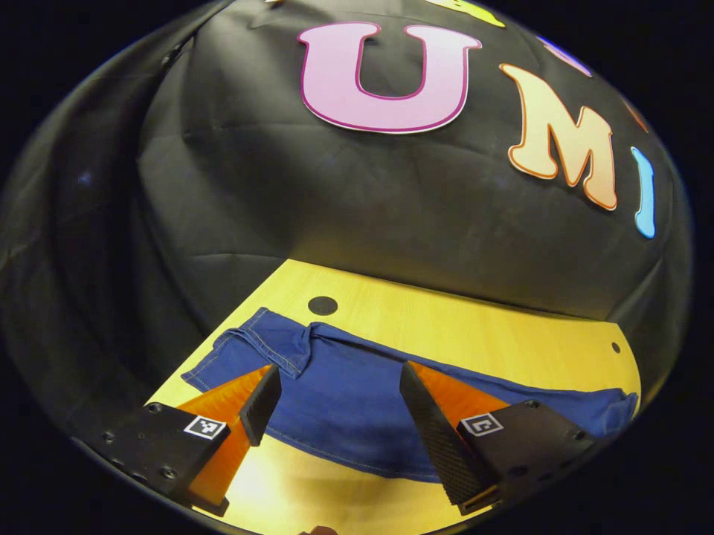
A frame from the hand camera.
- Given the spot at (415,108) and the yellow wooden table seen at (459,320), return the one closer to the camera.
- the spot at (415,108)
